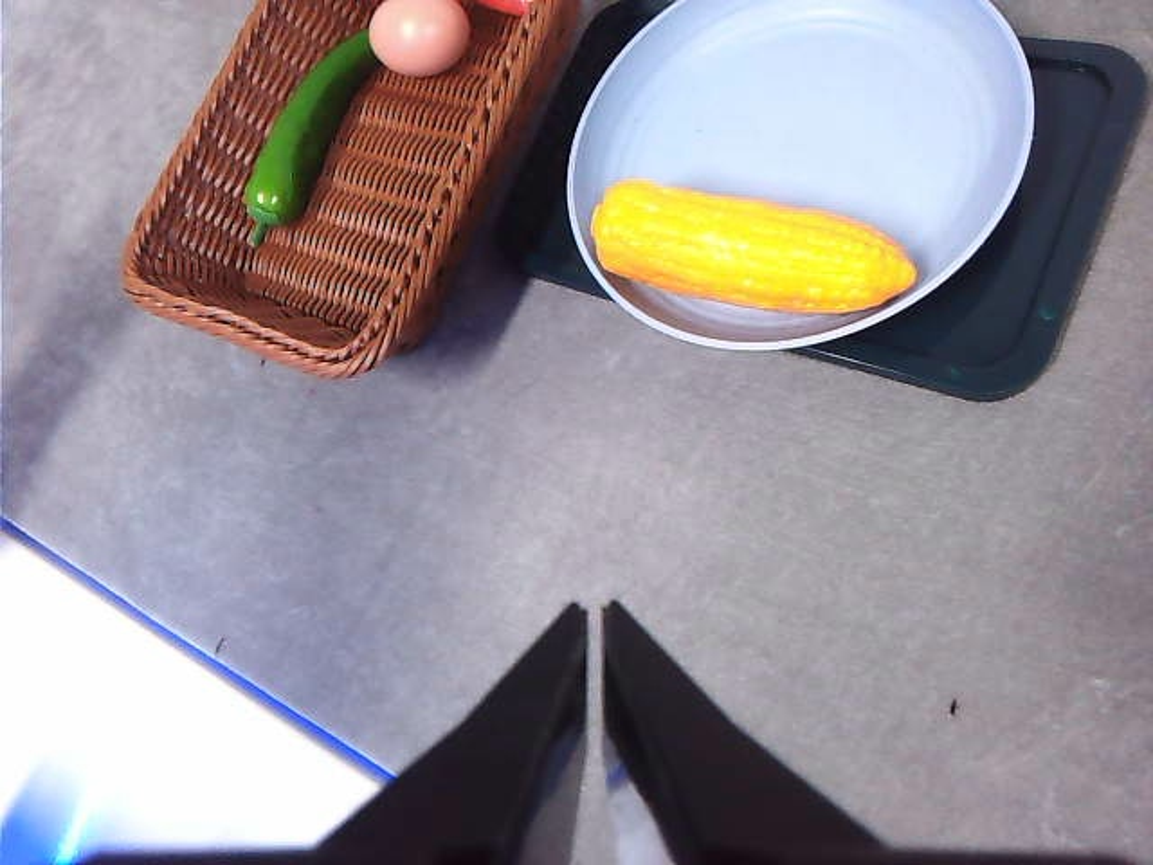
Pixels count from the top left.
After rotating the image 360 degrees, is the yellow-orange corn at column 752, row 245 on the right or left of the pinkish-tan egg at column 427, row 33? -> right
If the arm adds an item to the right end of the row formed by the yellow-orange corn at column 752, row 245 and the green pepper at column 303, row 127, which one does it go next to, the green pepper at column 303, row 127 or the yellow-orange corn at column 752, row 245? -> the yellow-orange corn
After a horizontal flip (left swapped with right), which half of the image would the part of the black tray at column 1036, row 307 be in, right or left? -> left
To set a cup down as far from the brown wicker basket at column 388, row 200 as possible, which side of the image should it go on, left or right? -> right
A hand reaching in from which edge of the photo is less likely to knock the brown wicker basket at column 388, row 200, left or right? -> right
